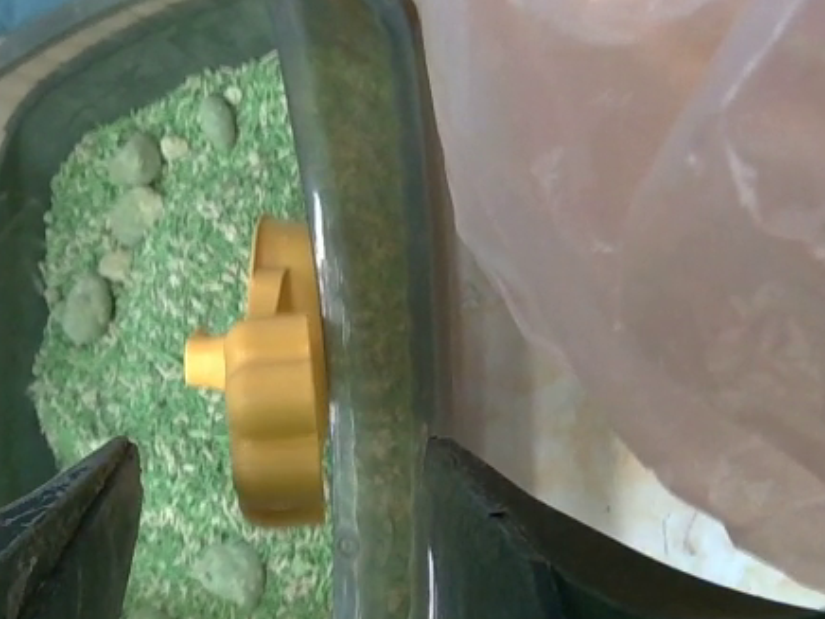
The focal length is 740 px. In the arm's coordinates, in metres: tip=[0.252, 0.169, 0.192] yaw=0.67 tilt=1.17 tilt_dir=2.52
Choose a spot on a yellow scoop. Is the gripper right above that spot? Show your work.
Yellow scoop: at (269, 364)
Spot straight below the gripper: (530, 484)
Offset right in the picture ≈ -0.035 m
Offset up in the picture ≈ 0.029 m
Picture right, in the arm's axes = (cos(yaw), sin(yaw)) = (cos(0.67), sin(0.67)) = (0.784, 0.621)
Picture up, in the arm's axes = (-sin(yaw), cos(yaw)) = (-0.621, 0.784)
Move = offset right × picture right + offset up × picture up = -0.035 × (0.784, 0.621) + 0.029 × (-0.621, 0.784) = (-0.045, 0.001) m
Target = tip + move = (0.252, 0.169) + (-0.045, 0.001) = (0.207, 0.170) m
Distance to move = √((-0.045)² + 0.001²) = 0.045 m
Lined up (within 0.02 m)? 0.045 ≥ 0.02, so no
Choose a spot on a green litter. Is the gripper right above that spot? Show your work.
Green litter: at (101, 390)
Spot straight below the gripper: (530, 484)
Offset right in the picture ≈ -0.213 m
Offset up in the picture ≈ 0.050 m
Picture right, in the arm's axes = (cos(yaw), sin(yaw)) = (cos(0.67), sin(0.67)) = (0.784, 0.621)
Picture up, in the arm's axes = (-sin(yaw), cos(yaw)) = (-0.621, 0.784)
Move = offset right × picture right + offset up × picture up = -0.213 × (0.784, 0.621) + 0.050 × (-0.621, 0.784) = (-0.198, -0.093) m
Target = tip + move = (0.252, 0.169) + (-0.198, -0.093) = (0.054, 0.076) m
Distance to move = √((-0.198)² + (-0.093)²) = 0.219 m
Lined up (within 0.02 m)? 0.219 ≥ 0.02, so no
